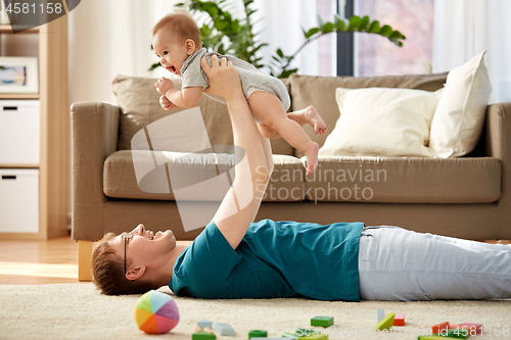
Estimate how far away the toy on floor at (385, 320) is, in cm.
390.8
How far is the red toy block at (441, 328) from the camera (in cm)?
389.1
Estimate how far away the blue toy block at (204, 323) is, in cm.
390.4
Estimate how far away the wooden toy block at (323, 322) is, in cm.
394.5
